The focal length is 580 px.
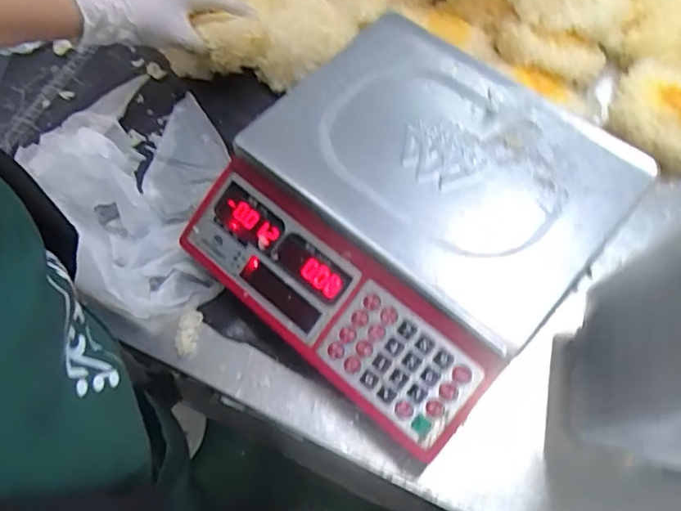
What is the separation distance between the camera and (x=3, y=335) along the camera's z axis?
273 mm

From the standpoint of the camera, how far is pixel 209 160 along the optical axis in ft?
2.08

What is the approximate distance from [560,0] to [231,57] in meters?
0.37

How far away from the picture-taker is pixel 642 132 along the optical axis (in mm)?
580

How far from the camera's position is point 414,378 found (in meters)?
0.46

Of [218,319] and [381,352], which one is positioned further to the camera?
[218,319]

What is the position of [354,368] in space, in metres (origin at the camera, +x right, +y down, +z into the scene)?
(0.011, 0.093, 0.474)

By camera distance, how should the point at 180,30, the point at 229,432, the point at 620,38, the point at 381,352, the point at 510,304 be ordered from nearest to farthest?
the point at 510,304 → the point at 381,352 → the point at 180,30 → the point at 620,38 → the point at 229,432

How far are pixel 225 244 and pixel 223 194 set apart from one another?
0.159 feet

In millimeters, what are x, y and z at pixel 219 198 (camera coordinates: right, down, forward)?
(-113, -53, 534)

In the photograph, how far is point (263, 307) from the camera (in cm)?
50.9

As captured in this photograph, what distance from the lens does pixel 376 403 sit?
1.530 feet

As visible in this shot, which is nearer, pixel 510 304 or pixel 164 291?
pixel 510 304

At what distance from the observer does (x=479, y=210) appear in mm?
474

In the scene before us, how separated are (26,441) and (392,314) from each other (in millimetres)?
279

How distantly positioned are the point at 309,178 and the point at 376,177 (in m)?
0.06

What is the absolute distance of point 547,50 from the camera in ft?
1.98

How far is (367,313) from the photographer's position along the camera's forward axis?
1.558 feet

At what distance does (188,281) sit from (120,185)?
11.6 cm

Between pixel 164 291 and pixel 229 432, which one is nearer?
pixel 164 291

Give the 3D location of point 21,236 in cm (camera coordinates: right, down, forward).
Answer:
(-16.8, -1.0, 30.1)

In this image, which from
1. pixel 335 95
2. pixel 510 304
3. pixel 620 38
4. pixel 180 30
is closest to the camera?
pixel 510 304

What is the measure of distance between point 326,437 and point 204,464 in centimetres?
80.6
